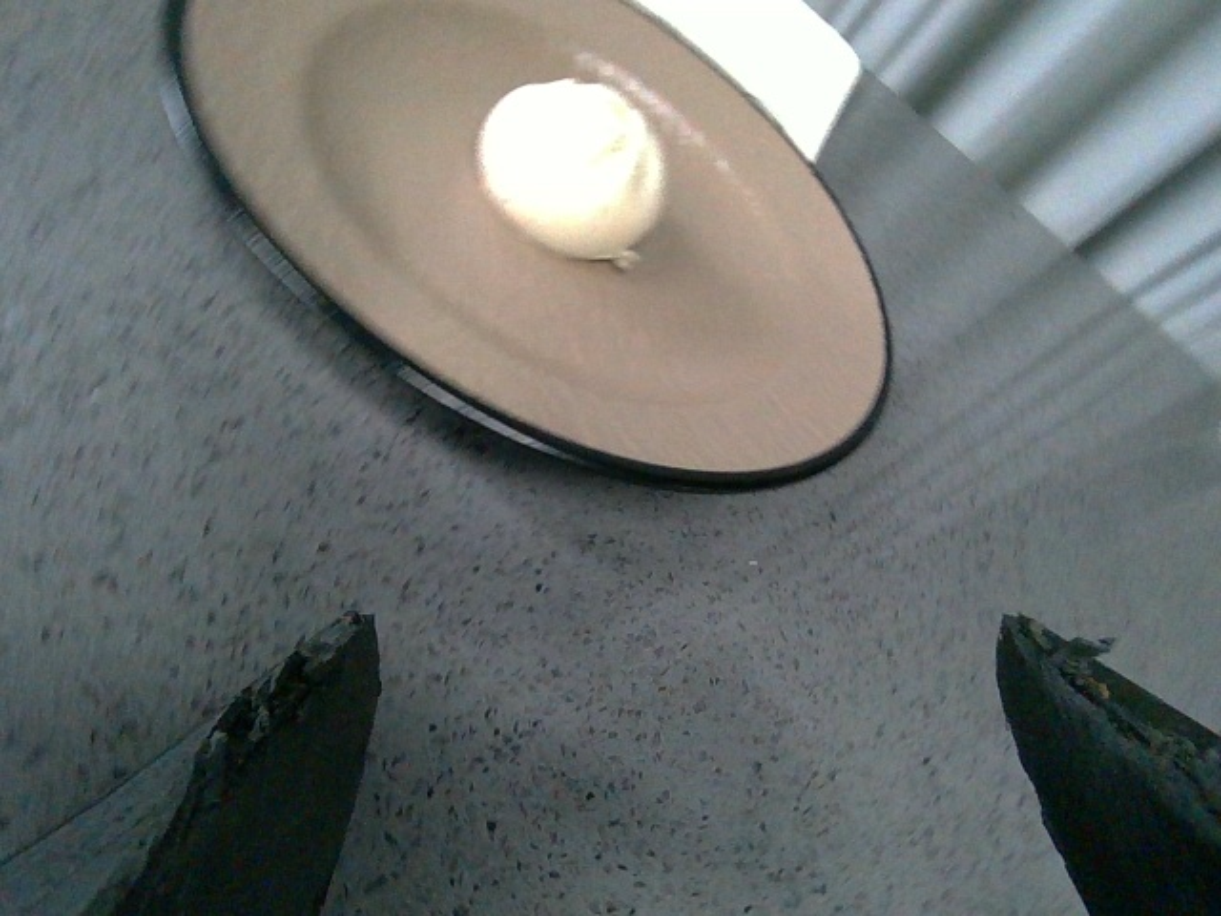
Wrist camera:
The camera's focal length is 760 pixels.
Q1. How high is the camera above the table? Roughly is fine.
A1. 0.16 m

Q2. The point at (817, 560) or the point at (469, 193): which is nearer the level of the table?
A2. the point at (817, 560)

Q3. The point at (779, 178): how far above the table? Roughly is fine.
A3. 0.05 m

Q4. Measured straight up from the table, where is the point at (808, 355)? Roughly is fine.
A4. 0.04 m

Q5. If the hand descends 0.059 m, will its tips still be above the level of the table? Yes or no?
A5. yes

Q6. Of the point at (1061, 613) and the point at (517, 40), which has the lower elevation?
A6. the point at (1061, 613)

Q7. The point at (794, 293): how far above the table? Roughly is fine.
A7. 0.04 m

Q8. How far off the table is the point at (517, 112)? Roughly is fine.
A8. 0.05 m

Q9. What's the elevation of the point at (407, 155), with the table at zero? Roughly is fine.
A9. 0.02 m

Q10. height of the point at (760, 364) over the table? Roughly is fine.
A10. 0.03 m

